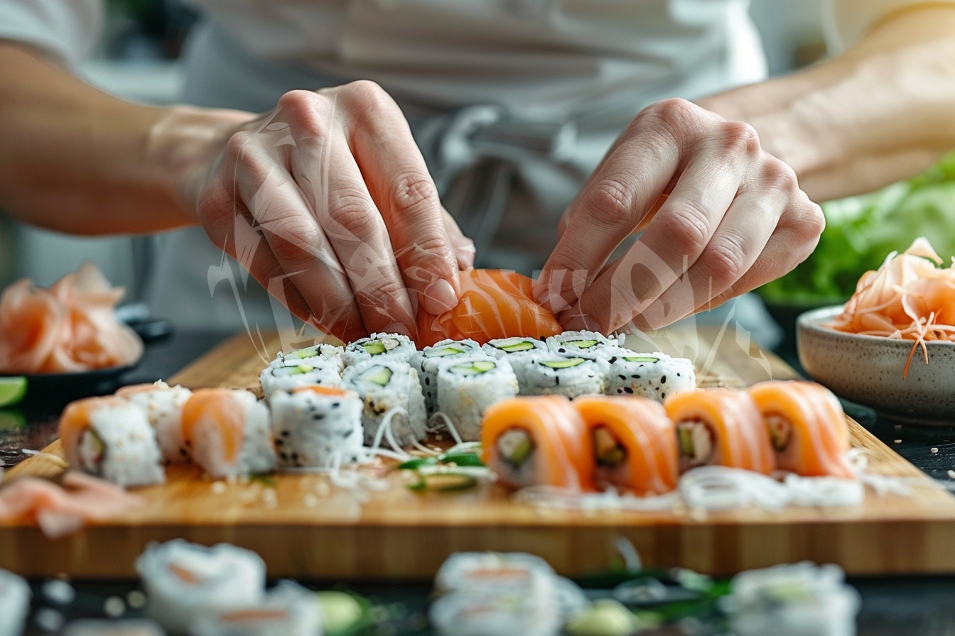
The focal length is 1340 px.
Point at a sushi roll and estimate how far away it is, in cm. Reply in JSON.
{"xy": [720, 430], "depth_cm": 45.0}
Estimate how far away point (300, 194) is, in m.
0.545
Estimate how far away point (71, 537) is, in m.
0.428
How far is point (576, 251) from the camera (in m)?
0.541
